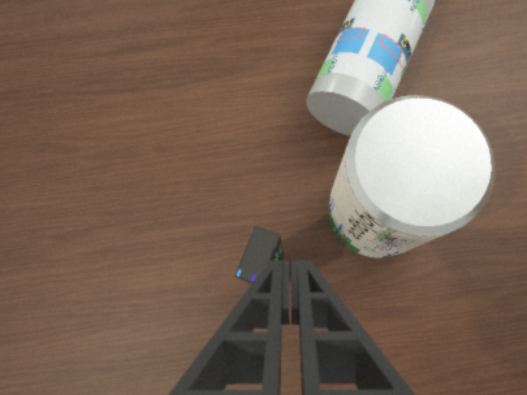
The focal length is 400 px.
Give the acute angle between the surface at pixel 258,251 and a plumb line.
90°
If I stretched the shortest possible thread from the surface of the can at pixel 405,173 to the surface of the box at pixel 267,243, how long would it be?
1.6 in
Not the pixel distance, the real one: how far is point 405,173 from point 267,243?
3.0 in
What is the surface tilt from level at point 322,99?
90°
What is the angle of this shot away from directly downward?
15°
